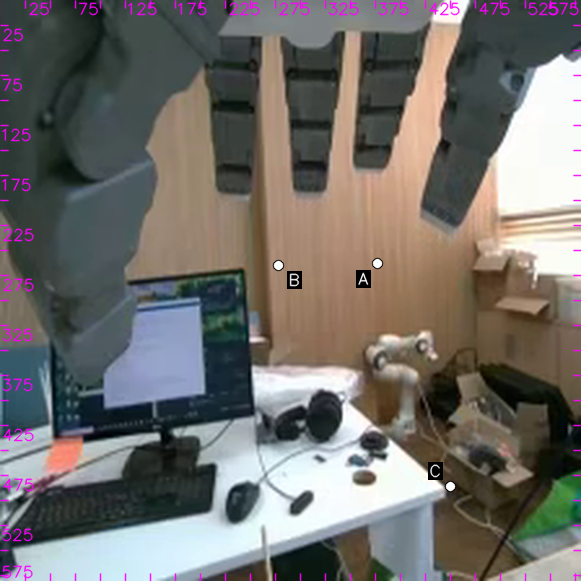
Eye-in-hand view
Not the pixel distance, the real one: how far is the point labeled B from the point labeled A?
2.9 feet.
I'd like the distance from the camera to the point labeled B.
8.5 feet.
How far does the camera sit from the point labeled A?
9.6 feet.
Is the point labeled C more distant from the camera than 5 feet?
Yes.
